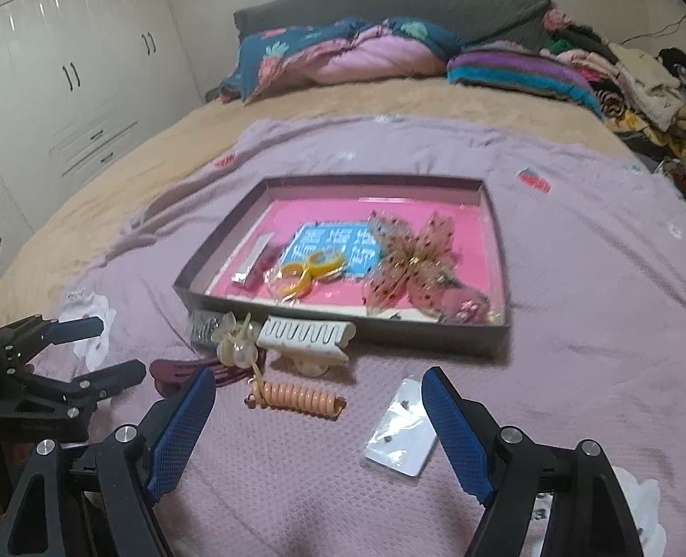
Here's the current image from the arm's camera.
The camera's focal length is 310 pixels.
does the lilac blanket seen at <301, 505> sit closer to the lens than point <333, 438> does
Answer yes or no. Yes
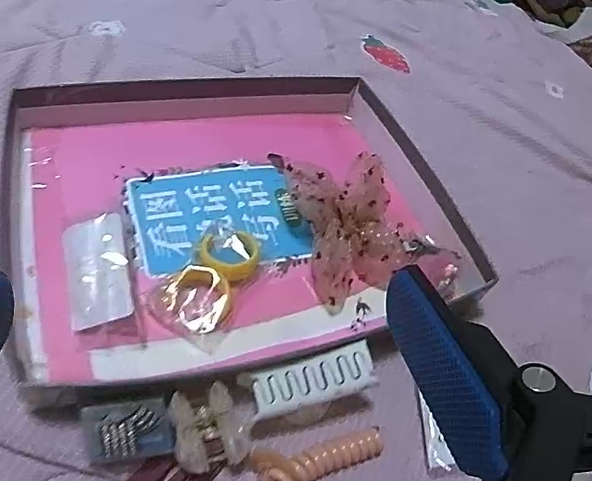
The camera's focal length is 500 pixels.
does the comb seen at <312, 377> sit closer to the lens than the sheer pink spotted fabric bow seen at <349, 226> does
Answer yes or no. Yes
